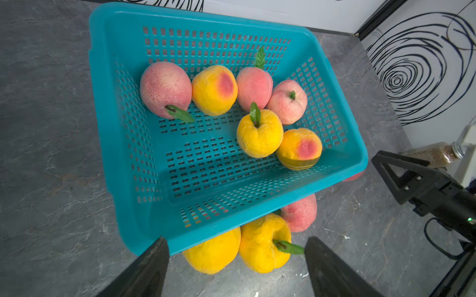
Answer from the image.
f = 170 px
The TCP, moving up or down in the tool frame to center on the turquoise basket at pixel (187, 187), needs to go 81 millimetres down.
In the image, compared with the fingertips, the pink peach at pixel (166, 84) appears higher.
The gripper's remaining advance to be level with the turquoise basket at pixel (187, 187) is 150 millimetres.
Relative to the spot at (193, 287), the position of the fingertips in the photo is higher.
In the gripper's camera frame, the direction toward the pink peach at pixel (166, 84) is up.
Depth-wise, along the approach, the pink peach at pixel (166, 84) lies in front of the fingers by 169 millimetres.
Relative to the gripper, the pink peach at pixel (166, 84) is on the left.
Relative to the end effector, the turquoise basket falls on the left.
